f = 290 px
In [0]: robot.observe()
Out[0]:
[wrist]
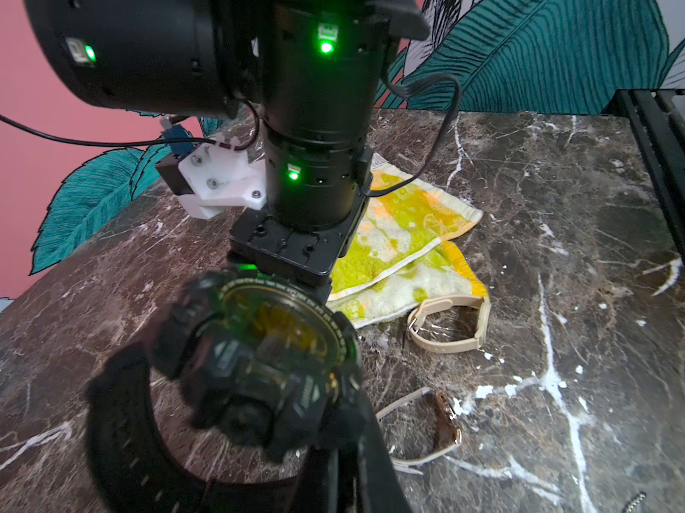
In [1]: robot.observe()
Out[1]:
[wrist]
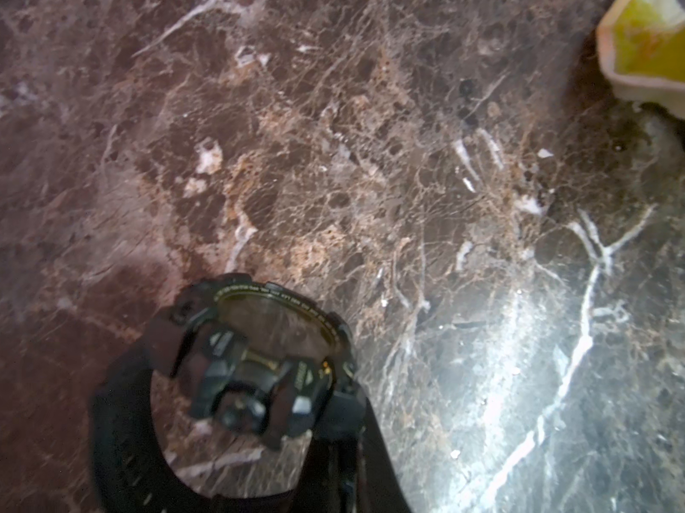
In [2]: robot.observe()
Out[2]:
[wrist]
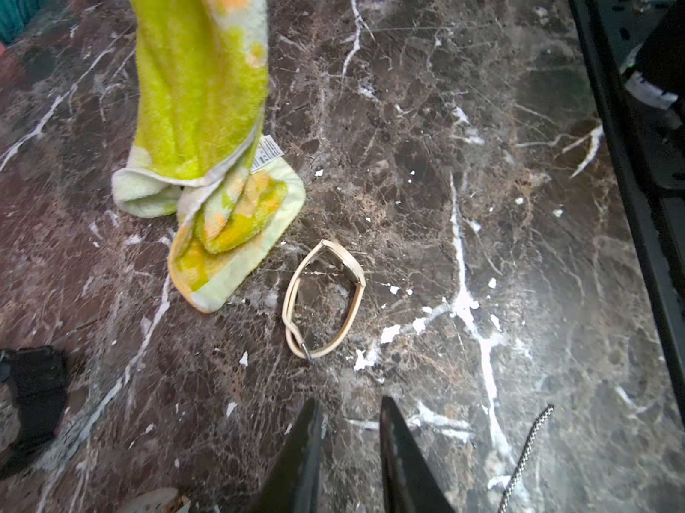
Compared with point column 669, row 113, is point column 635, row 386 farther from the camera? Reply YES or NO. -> NO
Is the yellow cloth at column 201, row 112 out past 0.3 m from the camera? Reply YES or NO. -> NO
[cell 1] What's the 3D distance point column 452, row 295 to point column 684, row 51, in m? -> Approximately 0.175 m
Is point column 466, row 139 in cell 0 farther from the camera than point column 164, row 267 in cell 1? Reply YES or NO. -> YES
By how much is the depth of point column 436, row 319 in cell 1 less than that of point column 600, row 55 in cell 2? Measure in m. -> 0.110 m
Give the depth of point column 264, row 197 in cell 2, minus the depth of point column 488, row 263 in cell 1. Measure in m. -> 0.072 m
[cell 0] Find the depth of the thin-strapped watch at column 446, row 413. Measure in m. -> Approximately 0.213 m
